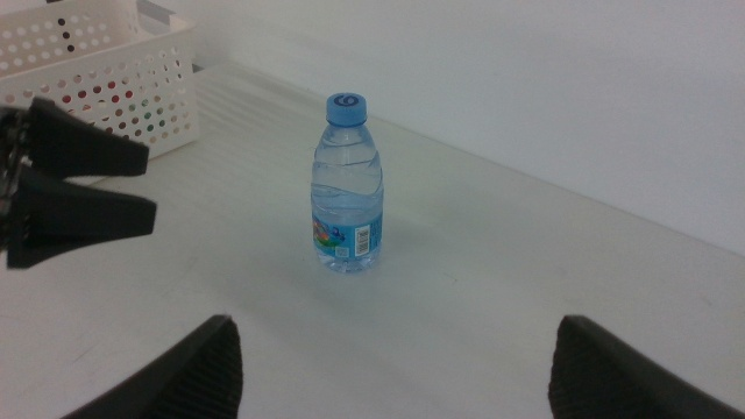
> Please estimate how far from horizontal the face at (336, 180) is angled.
approx. 79°
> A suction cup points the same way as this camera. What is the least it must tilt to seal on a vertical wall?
approx. 38°
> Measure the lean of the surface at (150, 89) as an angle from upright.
approx. 7°
